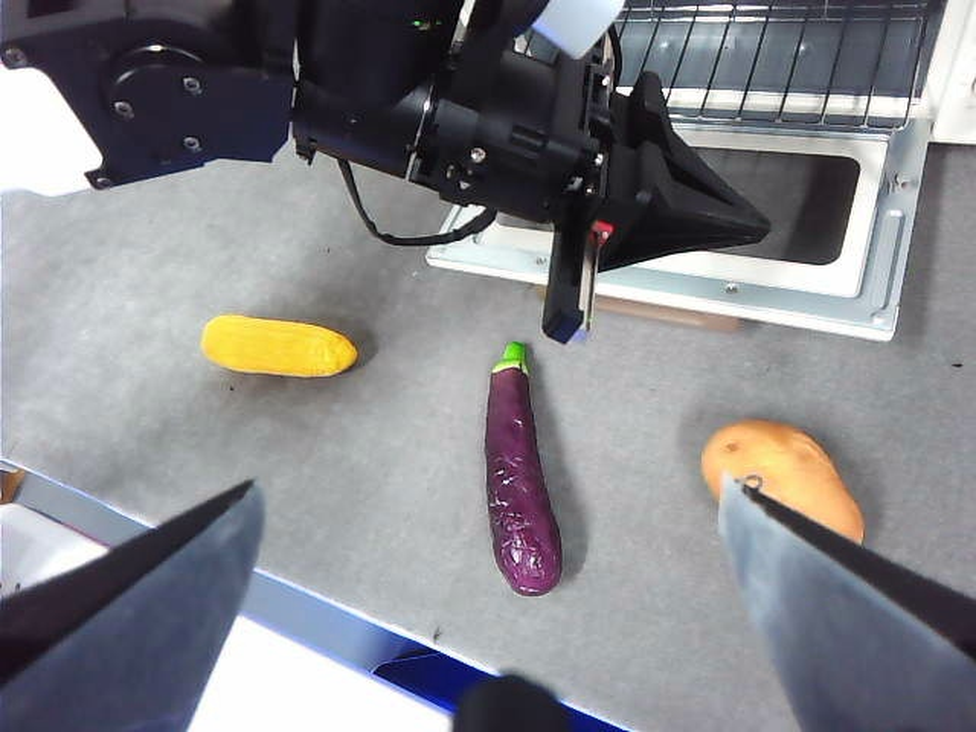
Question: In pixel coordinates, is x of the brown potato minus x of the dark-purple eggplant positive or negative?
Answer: positive

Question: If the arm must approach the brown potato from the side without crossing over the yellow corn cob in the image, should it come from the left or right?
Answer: right

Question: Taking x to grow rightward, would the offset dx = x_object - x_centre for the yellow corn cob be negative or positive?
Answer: negative

